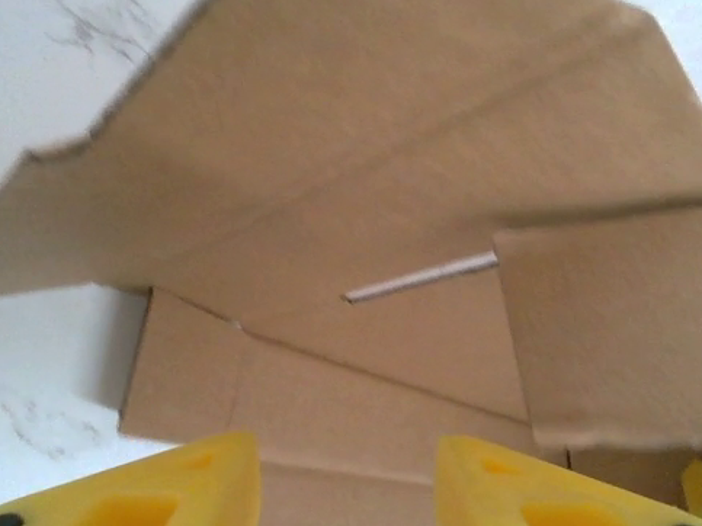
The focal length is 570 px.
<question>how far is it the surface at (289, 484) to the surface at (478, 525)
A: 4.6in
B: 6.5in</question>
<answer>B: 6.5in</answer>
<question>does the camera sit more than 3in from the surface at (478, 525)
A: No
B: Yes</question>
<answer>A: No</answer>
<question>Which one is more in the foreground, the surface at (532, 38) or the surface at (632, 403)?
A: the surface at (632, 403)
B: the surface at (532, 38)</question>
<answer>B: the surface at (532, 38)</answer>
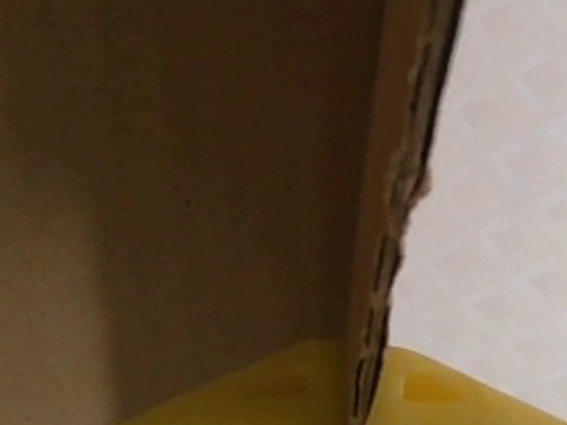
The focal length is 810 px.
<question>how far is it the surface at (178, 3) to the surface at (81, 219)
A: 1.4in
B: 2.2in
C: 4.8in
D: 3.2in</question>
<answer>A: 1.4in</answer>
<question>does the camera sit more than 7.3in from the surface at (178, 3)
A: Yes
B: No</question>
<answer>B: No</answer>
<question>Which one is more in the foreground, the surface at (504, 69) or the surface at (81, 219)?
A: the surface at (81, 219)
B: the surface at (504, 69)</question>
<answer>A: the surface at (81, 219)</answer>
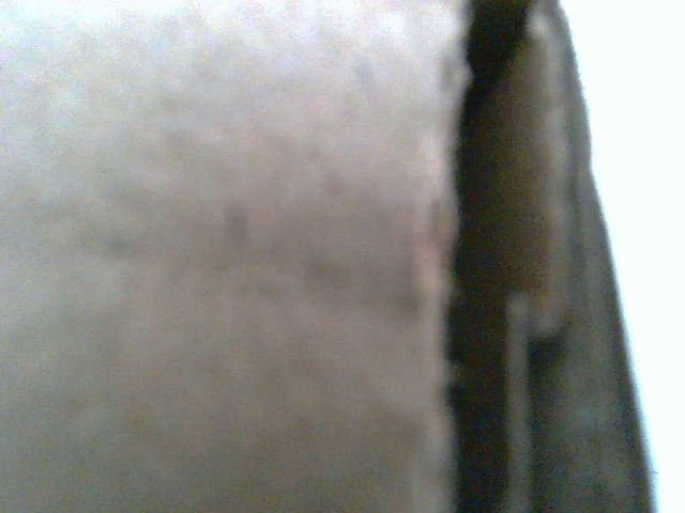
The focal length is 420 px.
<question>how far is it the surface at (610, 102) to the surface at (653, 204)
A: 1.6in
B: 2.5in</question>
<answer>B: 2.5in</answer>
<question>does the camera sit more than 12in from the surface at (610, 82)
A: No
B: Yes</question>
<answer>A: No</answer>
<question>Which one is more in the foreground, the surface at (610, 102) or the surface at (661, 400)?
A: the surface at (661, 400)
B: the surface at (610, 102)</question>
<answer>A: the surface at (661, 400)</answer>
